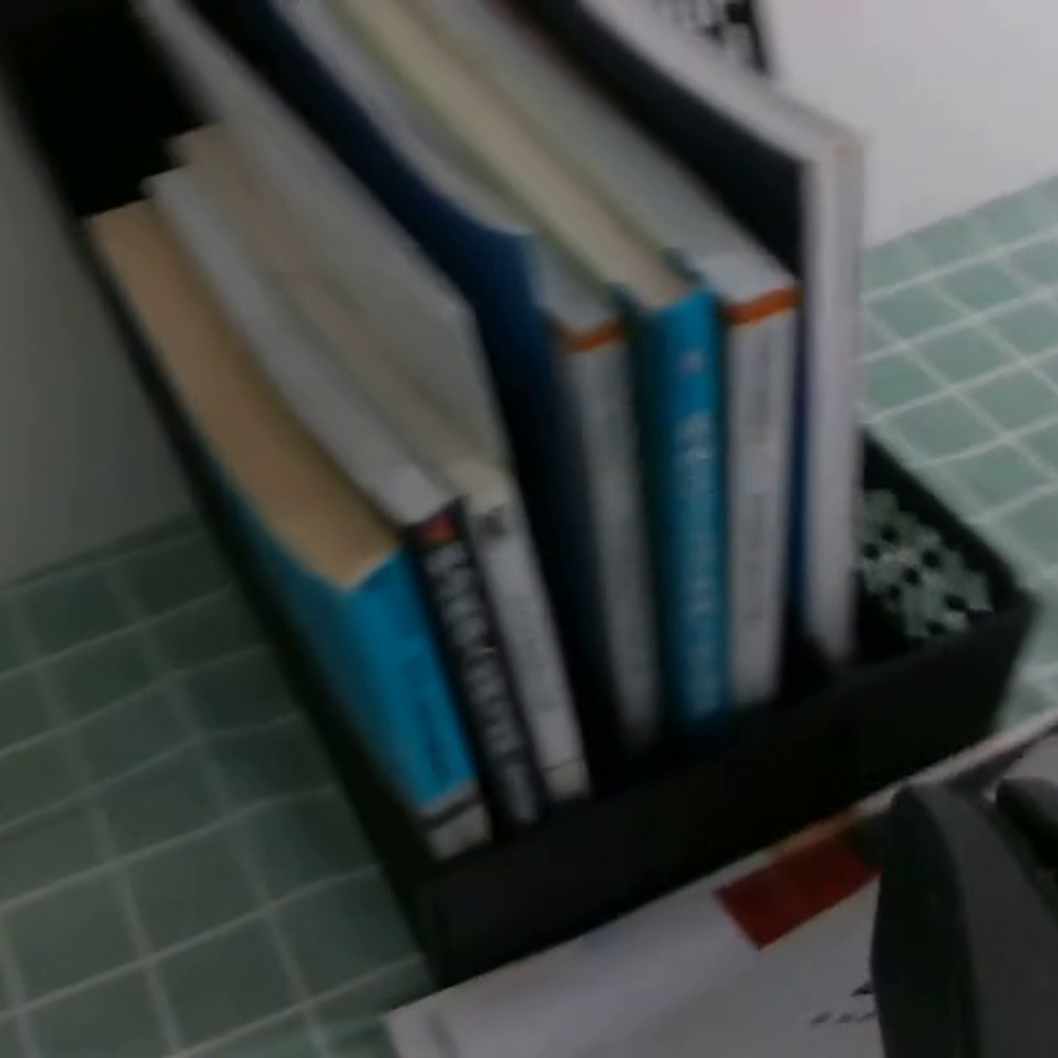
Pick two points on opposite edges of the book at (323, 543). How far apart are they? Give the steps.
Actual size ≈ 23.6 cm
Edge pixels: (130, 203), (489, 833)
Size in pixels = √((489 − 130)² + (833 − 203)²) = 725 px
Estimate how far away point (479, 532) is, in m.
0.353
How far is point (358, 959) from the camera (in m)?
0.519
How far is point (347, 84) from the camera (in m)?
0.382
